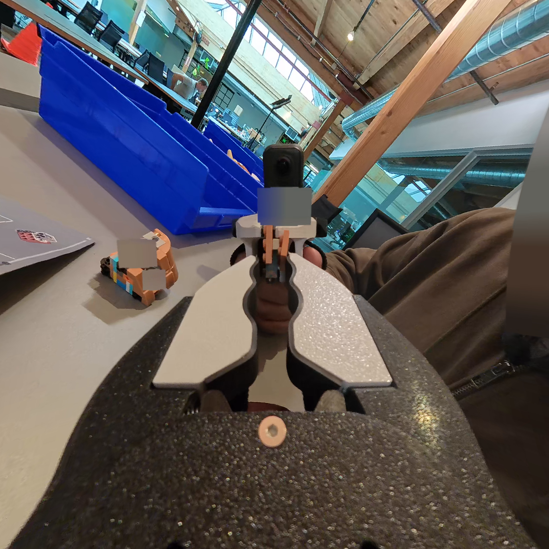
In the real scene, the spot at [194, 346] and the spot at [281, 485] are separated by 4 centimetres, point to point.
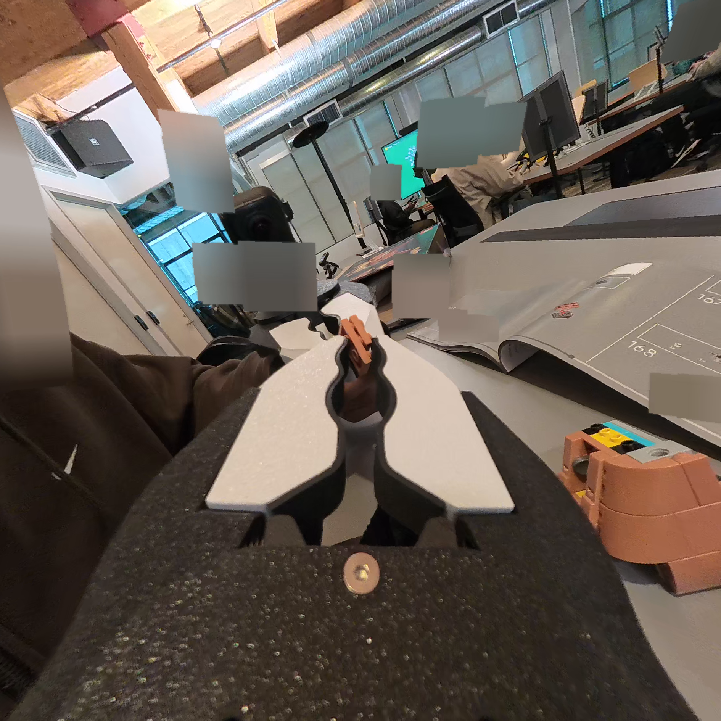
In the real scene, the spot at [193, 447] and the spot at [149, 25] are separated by 398 centimetres, point to point.
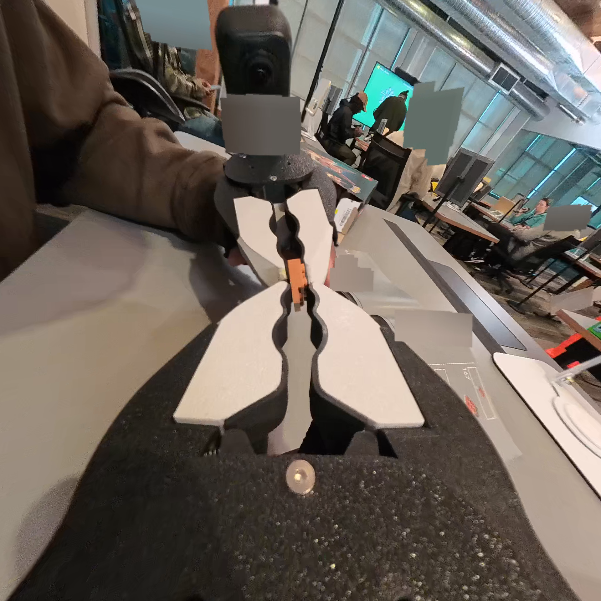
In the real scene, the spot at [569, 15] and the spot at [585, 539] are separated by 674 centimetres, point to point.
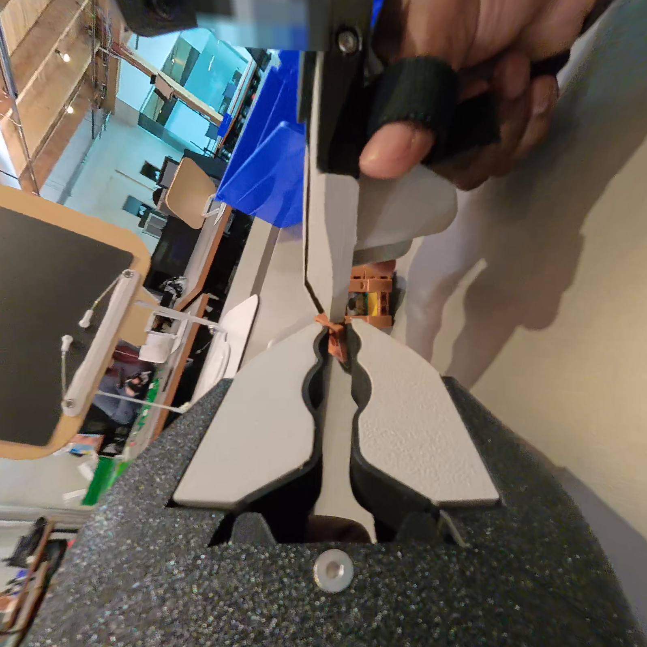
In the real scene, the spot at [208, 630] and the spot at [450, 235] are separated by 22 centimetres, point to point.
